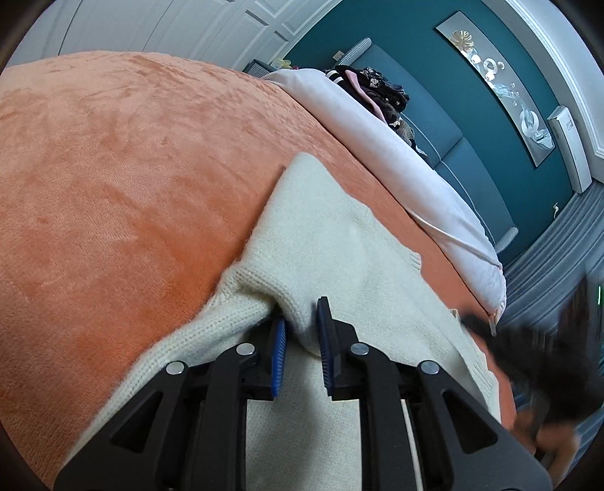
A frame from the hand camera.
Measured from the camera, the closer of the point at 217,258 and the point at 117,299 is the point at 117,299.
Measured from the camera, the closer of the point at 461,111 and the point at 330,165 is the point at 330,165.
Measured from the camera, the closer of the point at 205,423 and the point at 291,307 is the point at 205,423.
In this image, the depth of the point at 261,241 is roughly 0.116 metres.
From the point at 205,423 to the point at 217,258 it is 0.078 metres.
The distance separating the point at 261,241 and the point at 330,165 is roughly 0.290 metres.
